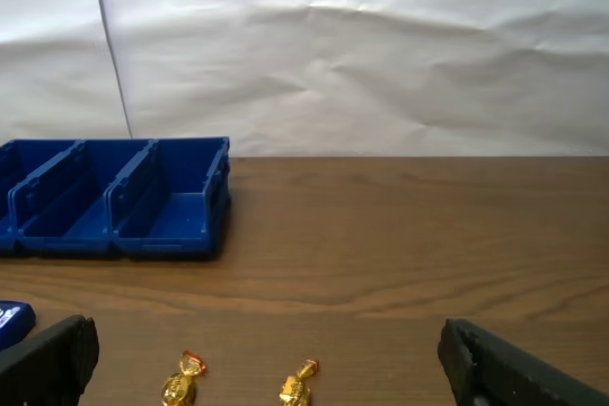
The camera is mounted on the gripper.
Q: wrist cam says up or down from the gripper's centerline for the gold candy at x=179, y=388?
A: Go down to aim at the gold candy at x=179, y=388.
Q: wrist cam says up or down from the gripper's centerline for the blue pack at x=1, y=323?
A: Go down to aim at the blue pack at x=1, y=323.
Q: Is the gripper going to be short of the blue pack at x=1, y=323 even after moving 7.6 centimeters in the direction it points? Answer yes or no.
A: yes
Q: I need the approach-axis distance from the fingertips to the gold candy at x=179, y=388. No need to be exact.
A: Around 9 centimeters to go.
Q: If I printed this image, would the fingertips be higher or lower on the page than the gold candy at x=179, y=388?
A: The fingertips are higher in the image.
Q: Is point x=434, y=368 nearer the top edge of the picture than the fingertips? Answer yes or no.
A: No.
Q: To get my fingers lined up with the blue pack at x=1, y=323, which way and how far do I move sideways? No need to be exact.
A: Maybe 22 centimeters to the left.
